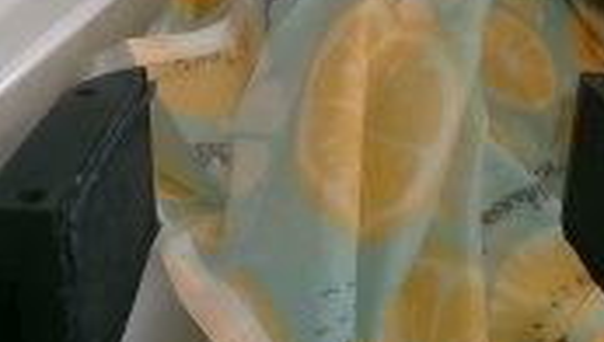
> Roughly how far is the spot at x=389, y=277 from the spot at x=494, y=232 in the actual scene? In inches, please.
1.4 in
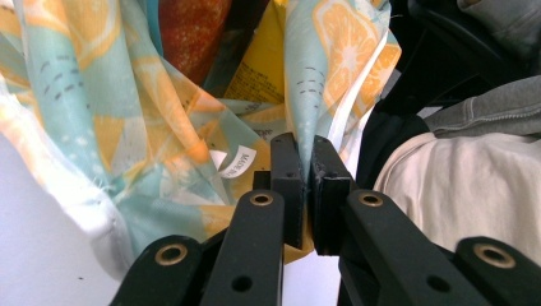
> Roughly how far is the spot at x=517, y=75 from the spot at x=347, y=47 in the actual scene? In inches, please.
14.8 in
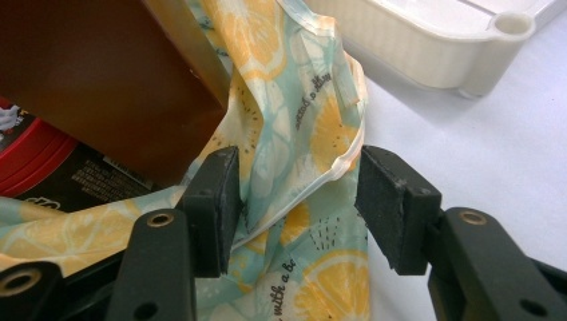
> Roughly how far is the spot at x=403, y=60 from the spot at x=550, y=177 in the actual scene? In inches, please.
3.4 in
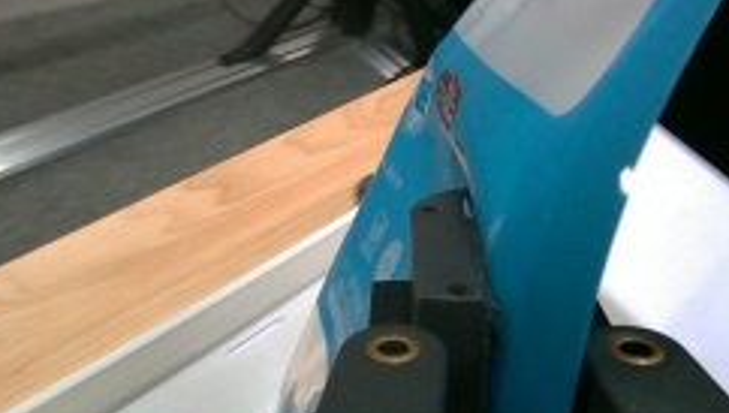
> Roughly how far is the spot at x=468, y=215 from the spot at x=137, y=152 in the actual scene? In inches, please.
50.4 in
